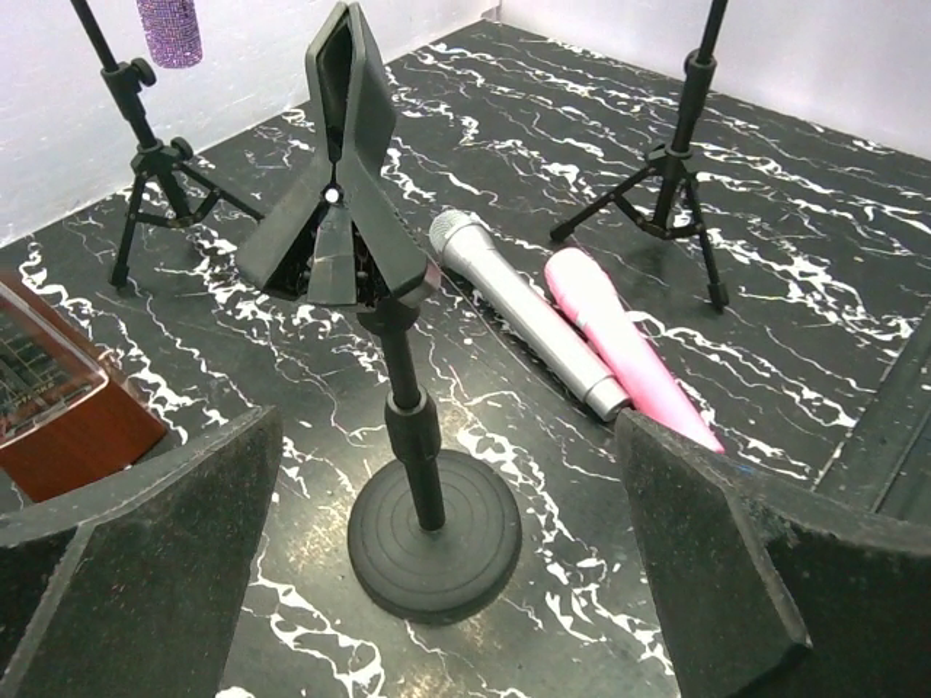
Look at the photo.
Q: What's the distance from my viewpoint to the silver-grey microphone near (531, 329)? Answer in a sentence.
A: Measured from the camera, the silver-grey microphone near (531, 329) is 43.8cm away.
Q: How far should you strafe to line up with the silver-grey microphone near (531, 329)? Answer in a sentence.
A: Centering the tool tip on the silver-grey microphone near (531, 329) calls for a sideways translation of 6.0cm right.
